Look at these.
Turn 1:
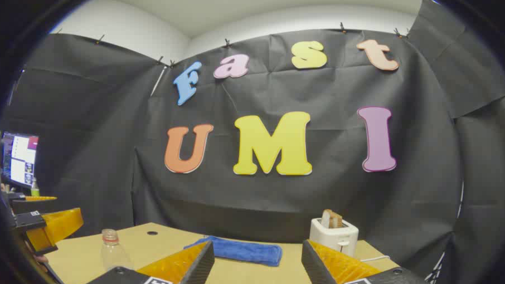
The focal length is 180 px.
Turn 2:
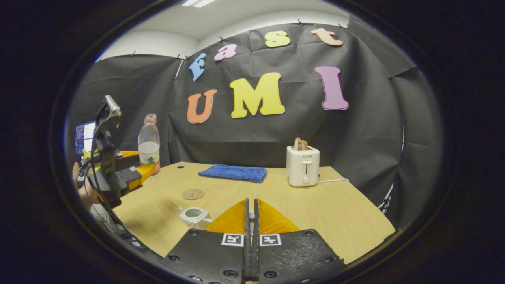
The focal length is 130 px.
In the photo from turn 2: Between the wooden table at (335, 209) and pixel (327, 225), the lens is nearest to pixel (327, 225).
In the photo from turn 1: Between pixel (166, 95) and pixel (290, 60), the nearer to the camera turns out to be pixel (290, 60).
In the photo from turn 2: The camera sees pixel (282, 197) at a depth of 39.9 cm.
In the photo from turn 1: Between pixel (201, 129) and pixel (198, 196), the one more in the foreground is pixel (198, 196).
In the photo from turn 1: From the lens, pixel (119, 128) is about 97.5 cm away.
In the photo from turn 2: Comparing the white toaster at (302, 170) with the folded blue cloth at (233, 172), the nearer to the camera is the white toaster.
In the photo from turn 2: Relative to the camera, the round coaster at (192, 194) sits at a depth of 41.9 cm.
